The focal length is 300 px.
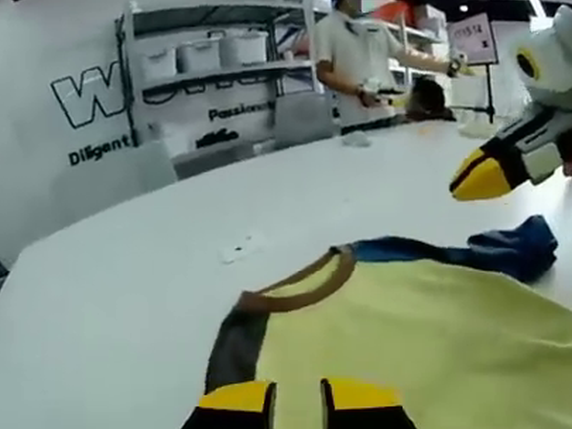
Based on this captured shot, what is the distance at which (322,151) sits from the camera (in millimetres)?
1002

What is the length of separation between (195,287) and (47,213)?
2.330 metres

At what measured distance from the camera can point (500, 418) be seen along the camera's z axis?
0.121 meters

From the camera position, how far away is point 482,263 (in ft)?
0.889

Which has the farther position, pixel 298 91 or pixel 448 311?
pixel 298 91

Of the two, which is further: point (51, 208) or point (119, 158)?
point (51, 208)

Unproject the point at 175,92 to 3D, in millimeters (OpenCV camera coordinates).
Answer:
(-963, -1091, 2362)

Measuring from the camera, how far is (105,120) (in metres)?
2.043

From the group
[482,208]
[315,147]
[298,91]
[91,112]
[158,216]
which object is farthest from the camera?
[298,91]

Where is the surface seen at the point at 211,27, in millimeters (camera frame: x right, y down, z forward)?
(-712, -1793, 2386)

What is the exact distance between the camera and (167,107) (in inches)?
92.30

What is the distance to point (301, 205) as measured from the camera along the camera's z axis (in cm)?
53.7

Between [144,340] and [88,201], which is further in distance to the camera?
[88,201]

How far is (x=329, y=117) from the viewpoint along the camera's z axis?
7.836 ft

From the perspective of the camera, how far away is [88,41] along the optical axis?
1757 mm

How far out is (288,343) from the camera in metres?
0.229

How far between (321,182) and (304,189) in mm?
54

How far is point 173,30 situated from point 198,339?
2776 millimetres

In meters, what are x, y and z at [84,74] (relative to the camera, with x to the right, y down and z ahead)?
(-1.622, -1.185, 1.822)

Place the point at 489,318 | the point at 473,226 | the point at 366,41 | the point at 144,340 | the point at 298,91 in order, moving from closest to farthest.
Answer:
the point at 489,318 < the point at 144,340 < the point at 473,226 < the point at 366,41 < the point at 298,91

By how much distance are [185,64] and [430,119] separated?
5.649ft

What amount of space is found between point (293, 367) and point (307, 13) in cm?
277.1

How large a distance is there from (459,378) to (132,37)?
216.4 centimetres
